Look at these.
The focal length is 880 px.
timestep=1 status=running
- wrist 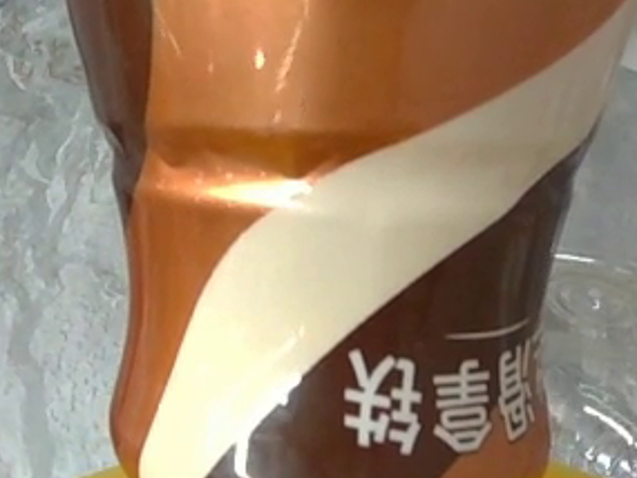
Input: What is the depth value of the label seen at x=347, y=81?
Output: roughly 5.7 centimeters
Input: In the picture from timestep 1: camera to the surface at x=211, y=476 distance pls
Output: roughly 6.6 centimeters
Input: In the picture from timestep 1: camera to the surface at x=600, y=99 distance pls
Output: roughly 6.6 centimeters
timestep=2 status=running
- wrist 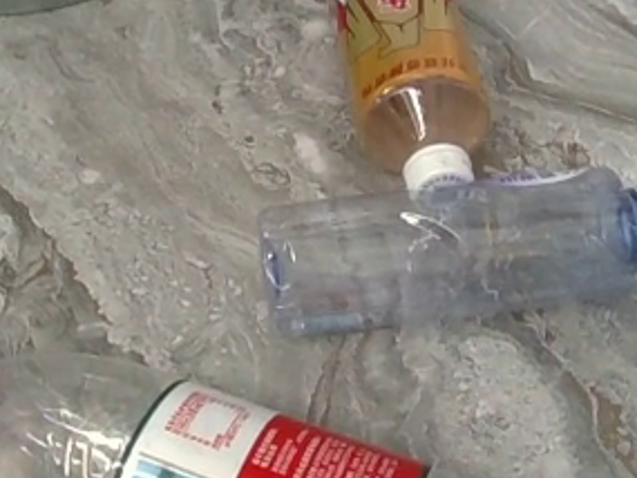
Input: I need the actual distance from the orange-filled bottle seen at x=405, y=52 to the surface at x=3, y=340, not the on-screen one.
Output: roughly 22.4 centimeters
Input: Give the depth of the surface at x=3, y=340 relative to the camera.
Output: roughly 38.1 centimeters
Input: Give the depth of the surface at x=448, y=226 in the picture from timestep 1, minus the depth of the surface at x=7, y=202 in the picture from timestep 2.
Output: -37.4 centimeters
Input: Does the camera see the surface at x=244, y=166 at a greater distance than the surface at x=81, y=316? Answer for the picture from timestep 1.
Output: no
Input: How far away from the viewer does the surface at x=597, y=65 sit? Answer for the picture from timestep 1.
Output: roughly 6.3 centimeters
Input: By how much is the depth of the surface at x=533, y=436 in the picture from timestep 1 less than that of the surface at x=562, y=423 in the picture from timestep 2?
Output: 28.1 centimeters
